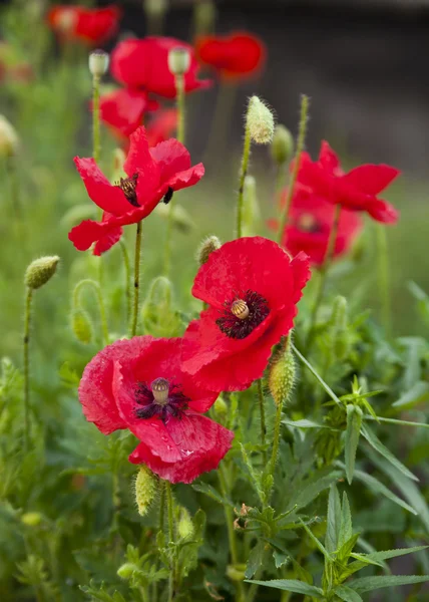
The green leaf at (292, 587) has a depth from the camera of 555mm.
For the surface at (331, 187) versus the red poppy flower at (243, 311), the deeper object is the surface at (331, 187).
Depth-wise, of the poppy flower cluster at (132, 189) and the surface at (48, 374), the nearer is the poppy flower cluster at (132, 189).
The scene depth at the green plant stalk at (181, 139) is 703mm.
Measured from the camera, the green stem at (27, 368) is 652mm away.
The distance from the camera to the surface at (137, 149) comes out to 573mm.
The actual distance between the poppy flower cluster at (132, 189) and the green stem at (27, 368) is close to 129mm.
